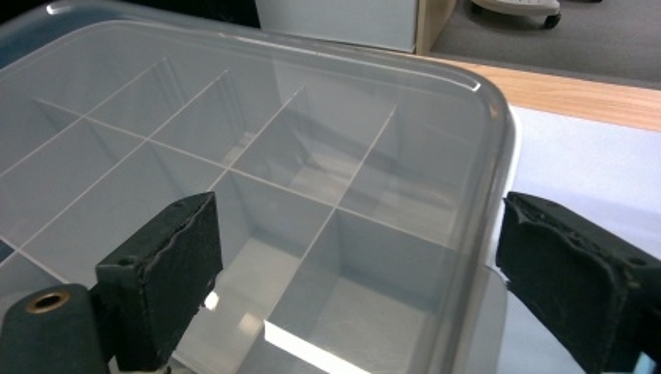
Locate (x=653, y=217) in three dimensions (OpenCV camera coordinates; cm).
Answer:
(18.2, 1.7, 18.9)

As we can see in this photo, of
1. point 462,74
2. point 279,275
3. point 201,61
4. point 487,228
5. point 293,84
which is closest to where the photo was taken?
point 487,228

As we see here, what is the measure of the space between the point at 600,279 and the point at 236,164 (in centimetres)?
15.1

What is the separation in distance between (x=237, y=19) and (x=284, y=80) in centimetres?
130.5

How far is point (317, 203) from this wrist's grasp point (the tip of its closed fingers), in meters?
0.042

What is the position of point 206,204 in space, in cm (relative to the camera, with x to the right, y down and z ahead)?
(-3.1, 0.4, 8.5)

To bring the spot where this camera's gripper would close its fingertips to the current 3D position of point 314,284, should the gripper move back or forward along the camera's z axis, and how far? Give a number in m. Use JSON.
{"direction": "forward", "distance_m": 0.039}

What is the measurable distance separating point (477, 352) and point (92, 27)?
1.084 feet

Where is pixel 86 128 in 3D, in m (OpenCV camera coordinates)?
(-0.158, -0.038, 0.219)

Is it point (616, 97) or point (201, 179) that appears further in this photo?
point (616, 97)

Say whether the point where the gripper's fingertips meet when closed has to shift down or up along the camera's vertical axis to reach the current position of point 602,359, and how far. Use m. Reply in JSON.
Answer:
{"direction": "down", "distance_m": 0.025}

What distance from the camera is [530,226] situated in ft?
0.254

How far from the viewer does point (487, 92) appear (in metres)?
0.155

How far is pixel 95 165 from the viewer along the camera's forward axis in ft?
0.762

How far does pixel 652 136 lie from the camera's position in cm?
22.9

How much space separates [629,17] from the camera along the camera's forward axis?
1.427 m

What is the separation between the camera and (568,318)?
0.224 feet

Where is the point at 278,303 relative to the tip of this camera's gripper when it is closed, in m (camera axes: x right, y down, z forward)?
(-0.027, 0.035, 0.010)

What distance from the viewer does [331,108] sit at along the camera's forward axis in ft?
0.700

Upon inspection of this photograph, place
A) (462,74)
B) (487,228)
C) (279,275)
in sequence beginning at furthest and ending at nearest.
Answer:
1. (279,275)
2. (462,74)
3. (487,228)

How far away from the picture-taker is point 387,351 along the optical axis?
0.158 meters

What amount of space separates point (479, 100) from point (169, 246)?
14.8cm

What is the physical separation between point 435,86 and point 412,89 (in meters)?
0.013

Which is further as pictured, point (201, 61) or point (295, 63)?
point (201, 61)

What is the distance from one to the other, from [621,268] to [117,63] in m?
0.329

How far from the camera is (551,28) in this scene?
1443 mm

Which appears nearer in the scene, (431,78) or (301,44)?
(431,78)
